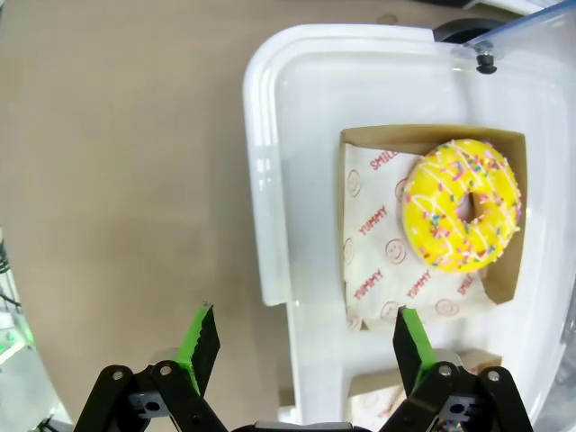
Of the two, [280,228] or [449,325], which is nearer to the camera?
[280,228]

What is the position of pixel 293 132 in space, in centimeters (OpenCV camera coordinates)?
(0.3, -5.9, 20.6)

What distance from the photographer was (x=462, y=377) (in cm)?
9.1

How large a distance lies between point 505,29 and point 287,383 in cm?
29.7

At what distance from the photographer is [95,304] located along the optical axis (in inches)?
9.41

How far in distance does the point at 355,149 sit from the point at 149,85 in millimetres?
152

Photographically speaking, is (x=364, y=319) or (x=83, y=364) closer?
(x=364, y=319)

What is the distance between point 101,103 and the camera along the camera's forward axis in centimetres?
20.5

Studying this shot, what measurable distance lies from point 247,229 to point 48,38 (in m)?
0.24

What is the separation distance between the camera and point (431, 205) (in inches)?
7.49

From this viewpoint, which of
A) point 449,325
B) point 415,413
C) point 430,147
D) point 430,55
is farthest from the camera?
point 449,325

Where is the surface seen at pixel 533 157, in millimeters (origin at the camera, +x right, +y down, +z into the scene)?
(207, -56, 217)

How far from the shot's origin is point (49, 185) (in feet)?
0.71

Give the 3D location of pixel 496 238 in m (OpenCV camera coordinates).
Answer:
(0.144, 0.011, 0.195)

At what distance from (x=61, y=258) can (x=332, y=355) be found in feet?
0.79

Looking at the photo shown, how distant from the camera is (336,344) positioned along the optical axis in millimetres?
243

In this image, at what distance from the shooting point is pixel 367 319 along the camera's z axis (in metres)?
0.21

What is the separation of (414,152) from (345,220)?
0.228ft

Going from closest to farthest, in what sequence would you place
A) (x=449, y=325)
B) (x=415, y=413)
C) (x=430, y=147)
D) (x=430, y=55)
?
(x=415, y=413)
(x=430, y=55)
(x=430, y=147)
(x=449, y=325)

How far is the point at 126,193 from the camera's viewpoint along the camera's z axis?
0.722 ft

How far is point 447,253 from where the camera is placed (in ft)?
0.64

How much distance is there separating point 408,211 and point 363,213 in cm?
3.3

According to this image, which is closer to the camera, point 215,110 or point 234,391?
point 215,110
